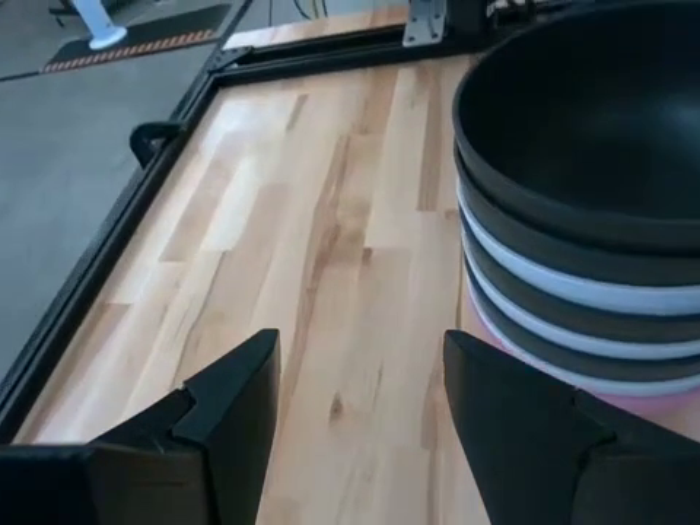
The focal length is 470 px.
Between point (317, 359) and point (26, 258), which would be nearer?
point (317, 359)

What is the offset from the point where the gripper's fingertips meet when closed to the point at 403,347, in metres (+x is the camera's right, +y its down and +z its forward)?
(0.037, 0.045, 0.253)

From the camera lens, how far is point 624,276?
0.172 metres

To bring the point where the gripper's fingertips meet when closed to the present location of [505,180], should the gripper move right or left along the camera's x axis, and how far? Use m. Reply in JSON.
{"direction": "right", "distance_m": 0.056}

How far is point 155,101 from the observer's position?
2.758m

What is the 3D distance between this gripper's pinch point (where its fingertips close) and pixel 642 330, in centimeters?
13.7

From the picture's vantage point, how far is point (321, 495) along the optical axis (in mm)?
306

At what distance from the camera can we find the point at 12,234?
2.218 meters

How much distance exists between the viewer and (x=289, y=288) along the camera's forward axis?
1.394 ft

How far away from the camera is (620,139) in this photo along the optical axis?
0.841 ft

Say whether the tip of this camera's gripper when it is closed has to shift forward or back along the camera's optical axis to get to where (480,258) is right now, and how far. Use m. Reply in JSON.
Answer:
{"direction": "forward", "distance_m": 0.126}

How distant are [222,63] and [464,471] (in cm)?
67.2

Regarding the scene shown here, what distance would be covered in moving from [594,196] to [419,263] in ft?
0.573

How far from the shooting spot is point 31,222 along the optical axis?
2.247m

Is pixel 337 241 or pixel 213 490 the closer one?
pixel 213 490

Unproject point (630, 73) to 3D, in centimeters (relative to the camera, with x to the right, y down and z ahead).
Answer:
(14.1, -9.6, 24.7)

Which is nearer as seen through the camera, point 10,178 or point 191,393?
point 191,393

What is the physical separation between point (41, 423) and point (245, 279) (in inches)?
8.44

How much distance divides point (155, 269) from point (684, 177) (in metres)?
0.440

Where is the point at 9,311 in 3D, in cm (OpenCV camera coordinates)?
(-142.8, 20.4, 186.9)

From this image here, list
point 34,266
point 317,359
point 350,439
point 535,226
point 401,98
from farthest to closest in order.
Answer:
1. point 34,266
2. point 401,98
3. point 317,359
4. point 350,439
5. point 535,226

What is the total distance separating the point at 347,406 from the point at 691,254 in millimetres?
240

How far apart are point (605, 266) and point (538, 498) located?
126 millimetres

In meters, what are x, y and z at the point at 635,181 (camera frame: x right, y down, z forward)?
(0.146, -0.041, 0.251)

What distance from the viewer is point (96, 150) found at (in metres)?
2.549

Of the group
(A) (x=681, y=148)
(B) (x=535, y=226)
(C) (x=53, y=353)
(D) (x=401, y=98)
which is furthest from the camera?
(D) (x=401, y=98)

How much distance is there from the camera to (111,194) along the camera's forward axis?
7.374 ft
